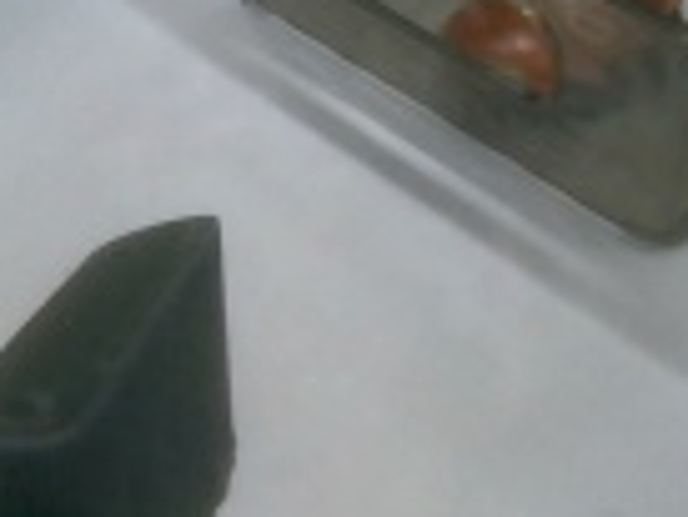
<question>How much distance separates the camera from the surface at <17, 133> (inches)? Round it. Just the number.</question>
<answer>12</answer>
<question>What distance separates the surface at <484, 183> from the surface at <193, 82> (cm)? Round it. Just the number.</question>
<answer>9</answer>
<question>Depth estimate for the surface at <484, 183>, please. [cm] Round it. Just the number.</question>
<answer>27</answer>
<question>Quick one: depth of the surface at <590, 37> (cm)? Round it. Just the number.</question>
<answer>21</answer>
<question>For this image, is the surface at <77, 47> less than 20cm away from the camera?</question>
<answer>No</answer>
